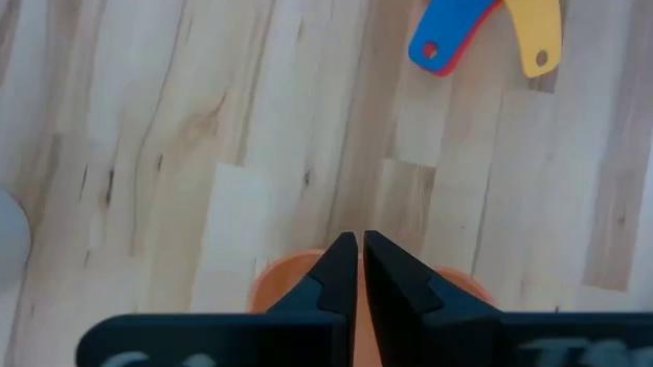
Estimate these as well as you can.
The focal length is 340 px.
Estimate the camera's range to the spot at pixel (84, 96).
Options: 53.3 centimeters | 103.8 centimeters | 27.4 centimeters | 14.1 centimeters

27.4 centimeters

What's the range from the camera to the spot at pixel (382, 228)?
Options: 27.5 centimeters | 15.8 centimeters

27.5 centimeters

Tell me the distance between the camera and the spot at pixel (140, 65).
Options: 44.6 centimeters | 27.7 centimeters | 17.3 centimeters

27.7 centimeters

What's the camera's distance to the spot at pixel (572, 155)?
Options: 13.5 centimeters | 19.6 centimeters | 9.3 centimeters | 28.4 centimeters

28.4 centimeters

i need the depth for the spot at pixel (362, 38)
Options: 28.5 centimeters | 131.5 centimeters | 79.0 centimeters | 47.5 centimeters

28.5 centimeters

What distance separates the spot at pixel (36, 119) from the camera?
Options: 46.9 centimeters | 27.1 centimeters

27.1 centimeters

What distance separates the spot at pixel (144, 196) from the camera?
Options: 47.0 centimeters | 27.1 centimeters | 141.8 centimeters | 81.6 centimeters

27.1 centimeters

